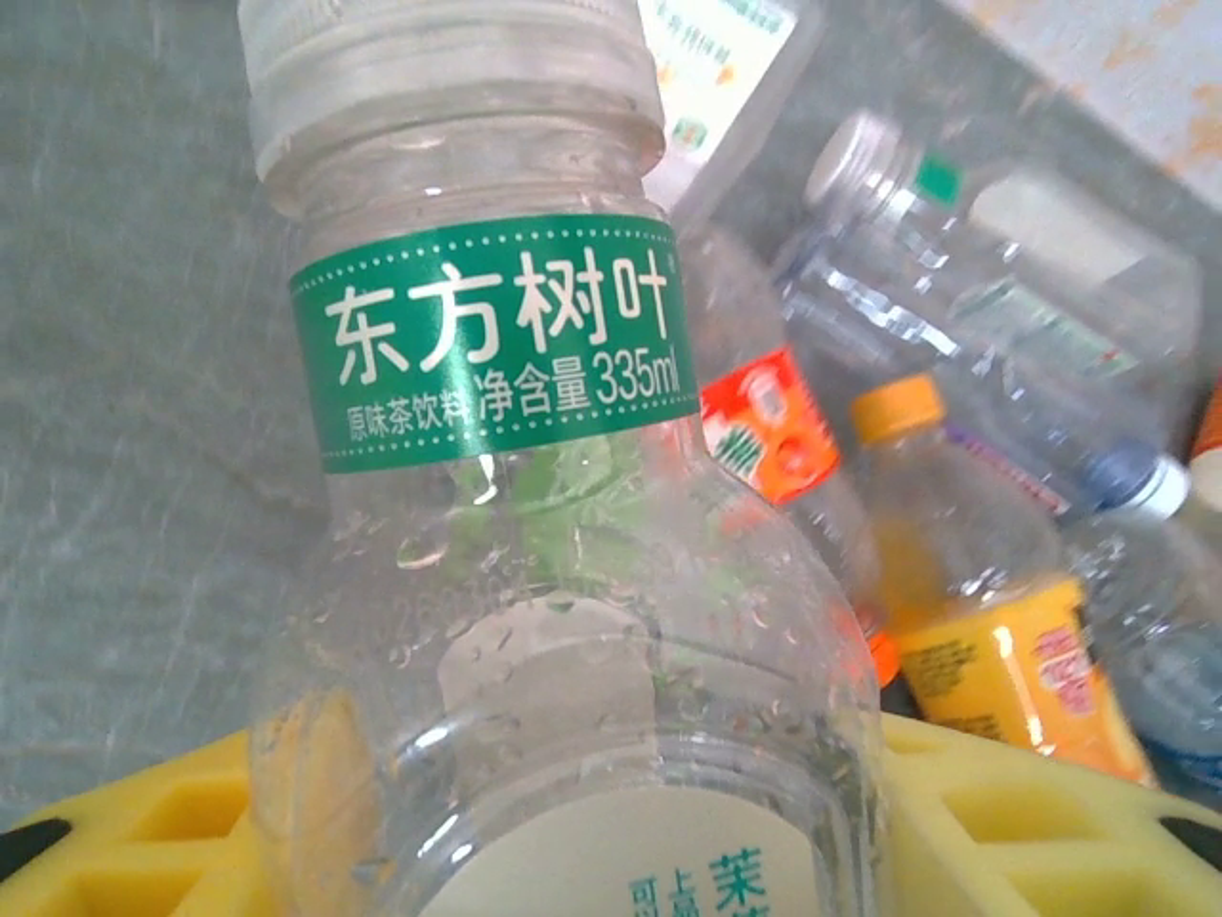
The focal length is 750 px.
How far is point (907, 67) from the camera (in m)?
0.383
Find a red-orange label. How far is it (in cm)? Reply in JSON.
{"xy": [766, 428], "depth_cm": 22.1}
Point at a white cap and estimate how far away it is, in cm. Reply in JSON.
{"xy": [1169, 486], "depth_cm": 28.7}
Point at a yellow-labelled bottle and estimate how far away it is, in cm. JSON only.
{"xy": [982, 597], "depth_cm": 23.1}
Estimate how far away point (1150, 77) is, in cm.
40.3
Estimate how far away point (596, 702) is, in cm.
6.4
